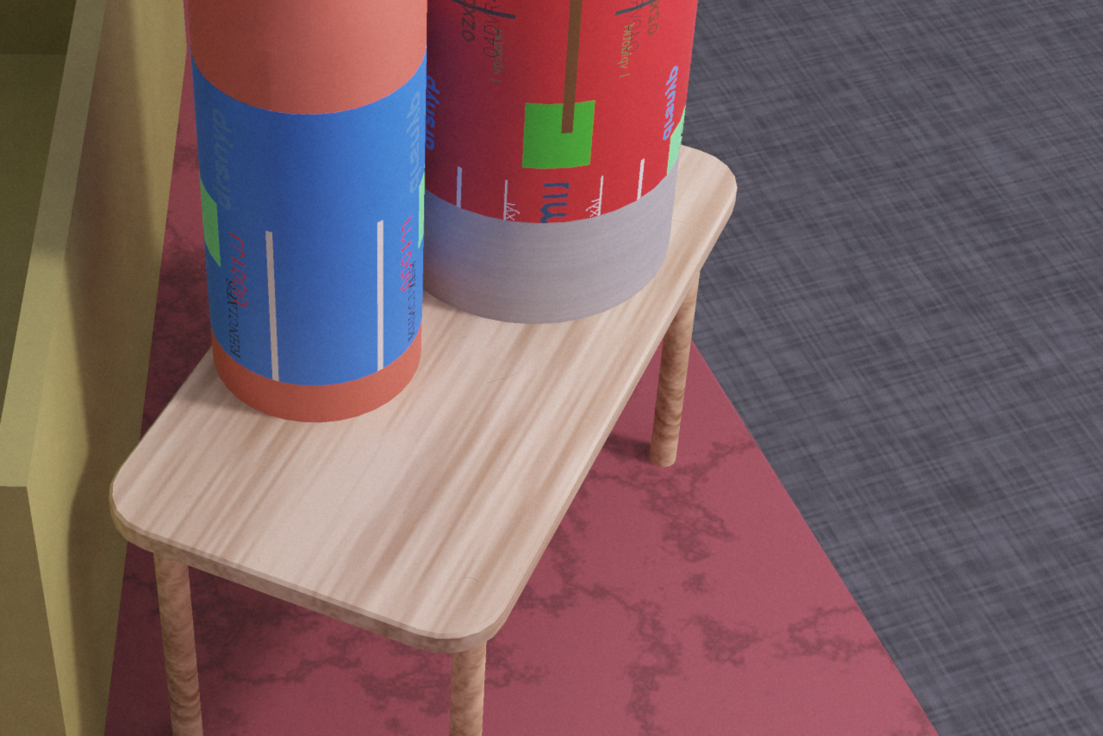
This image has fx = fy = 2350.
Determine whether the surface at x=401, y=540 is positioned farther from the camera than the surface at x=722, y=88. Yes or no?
no

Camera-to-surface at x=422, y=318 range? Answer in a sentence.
The estimated depth of the surface at x=422, y=318 from the camera is 0.70 metres.

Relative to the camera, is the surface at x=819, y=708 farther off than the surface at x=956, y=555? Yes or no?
no

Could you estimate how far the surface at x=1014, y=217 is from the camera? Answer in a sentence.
Relative to the camera, the surface at x=1014, y=217 sits at a depth of 1.96 metres.

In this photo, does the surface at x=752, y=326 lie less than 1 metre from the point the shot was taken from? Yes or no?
no

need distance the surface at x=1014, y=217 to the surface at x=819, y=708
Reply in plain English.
Straight-line distance, the surface at x=1014, y=217 to the surface at x=819, y=708: 1.27 metres.

